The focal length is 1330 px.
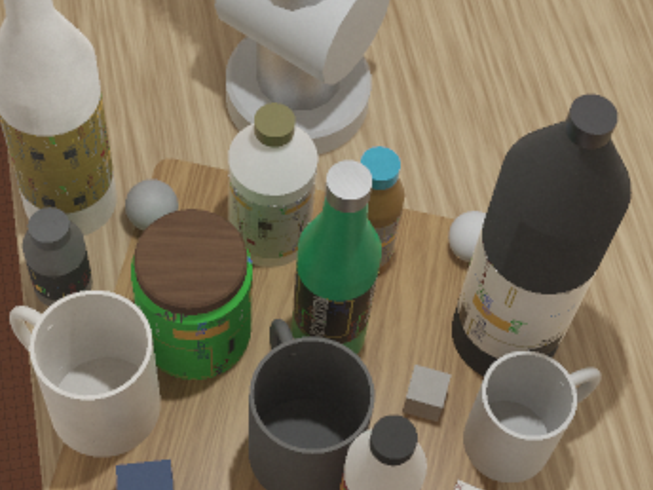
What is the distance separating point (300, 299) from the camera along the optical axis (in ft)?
3.227

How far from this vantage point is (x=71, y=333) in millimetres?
988

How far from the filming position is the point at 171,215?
3.175 ft

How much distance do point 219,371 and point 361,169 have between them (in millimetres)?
243

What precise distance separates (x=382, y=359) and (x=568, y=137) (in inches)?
12.15

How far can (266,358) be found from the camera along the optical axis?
0.933m

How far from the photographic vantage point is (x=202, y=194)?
3.689ft

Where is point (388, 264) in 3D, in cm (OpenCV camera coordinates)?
(5.1, 1.6, 109.5)

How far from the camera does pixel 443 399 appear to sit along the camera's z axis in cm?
101.4

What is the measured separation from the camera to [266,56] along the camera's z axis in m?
1.087

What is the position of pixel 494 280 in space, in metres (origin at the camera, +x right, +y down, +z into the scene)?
(0.119, 0.025, 0.938)

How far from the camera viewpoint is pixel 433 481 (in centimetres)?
101.2

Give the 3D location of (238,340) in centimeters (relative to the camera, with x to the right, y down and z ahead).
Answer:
(-6.7, 7.3, 101.3)

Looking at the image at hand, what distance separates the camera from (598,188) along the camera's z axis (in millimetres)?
836
